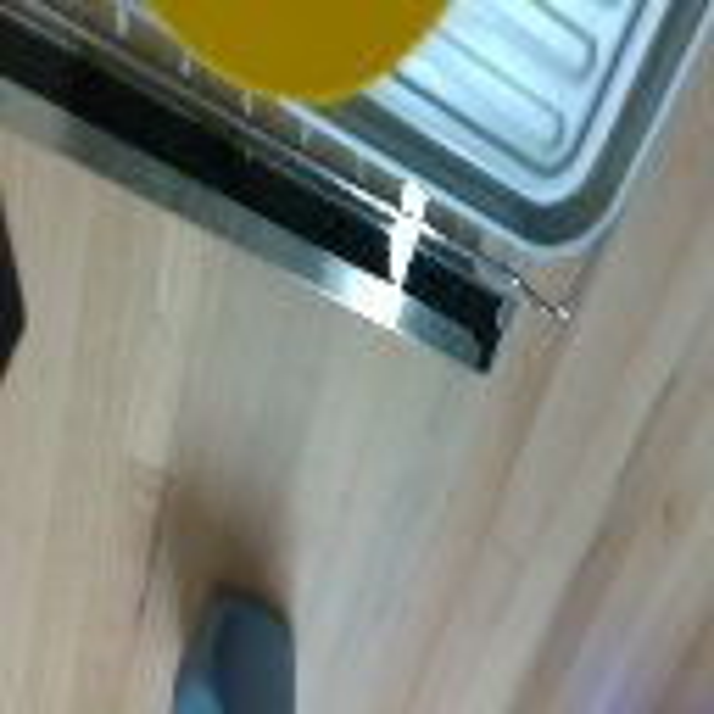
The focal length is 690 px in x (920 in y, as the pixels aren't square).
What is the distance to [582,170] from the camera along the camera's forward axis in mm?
261

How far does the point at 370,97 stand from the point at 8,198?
0.651ft

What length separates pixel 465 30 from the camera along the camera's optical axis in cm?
23.9

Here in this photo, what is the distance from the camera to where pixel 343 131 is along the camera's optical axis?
24.6 centimetres

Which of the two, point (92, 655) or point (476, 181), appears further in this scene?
point (92, 655)

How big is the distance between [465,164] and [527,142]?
23 mm

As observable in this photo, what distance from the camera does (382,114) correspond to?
0.250 meters

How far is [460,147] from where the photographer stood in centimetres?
25.7

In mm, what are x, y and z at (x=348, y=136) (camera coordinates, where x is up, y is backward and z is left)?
(59, -247, 3)

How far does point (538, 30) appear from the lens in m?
0.240

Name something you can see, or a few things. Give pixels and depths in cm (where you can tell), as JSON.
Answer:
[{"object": "ridged baking sheet", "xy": [571, 114], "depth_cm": 25.2}, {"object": "yellow dish", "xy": [292, 36]}]

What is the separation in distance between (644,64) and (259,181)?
16.9 cm

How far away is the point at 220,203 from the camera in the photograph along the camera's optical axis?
1.082ft

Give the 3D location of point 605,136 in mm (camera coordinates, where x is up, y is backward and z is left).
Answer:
(60, -255, -91)

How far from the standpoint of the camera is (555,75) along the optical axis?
24.6cm

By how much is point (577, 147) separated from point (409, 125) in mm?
63
